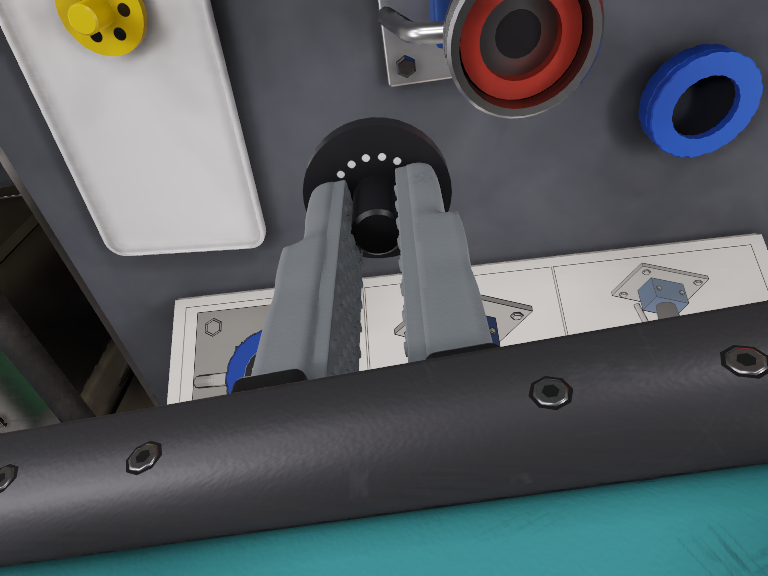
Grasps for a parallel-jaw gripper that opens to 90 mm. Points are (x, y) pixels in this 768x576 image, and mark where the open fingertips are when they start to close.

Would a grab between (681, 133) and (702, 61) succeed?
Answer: No

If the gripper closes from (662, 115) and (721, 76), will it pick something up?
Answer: No

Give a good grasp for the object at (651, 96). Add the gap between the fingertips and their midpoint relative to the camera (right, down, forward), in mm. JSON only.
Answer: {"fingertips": [[640, 157], [754, 32]], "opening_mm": 82, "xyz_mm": [179, -109, 303]}

